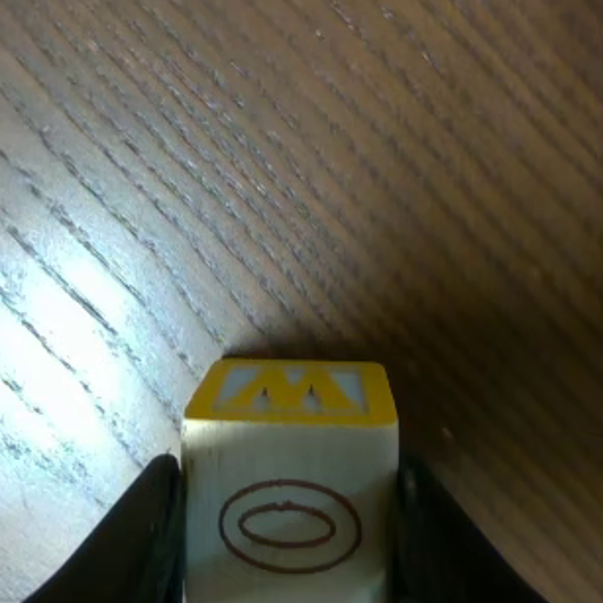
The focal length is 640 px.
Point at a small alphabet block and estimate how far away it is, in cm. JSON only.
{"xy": [291, 513], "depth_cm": 8.6}
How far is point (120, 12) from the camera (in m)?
0.11
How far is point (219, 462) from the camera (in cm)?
8.5
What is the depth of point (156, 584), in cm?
7.3
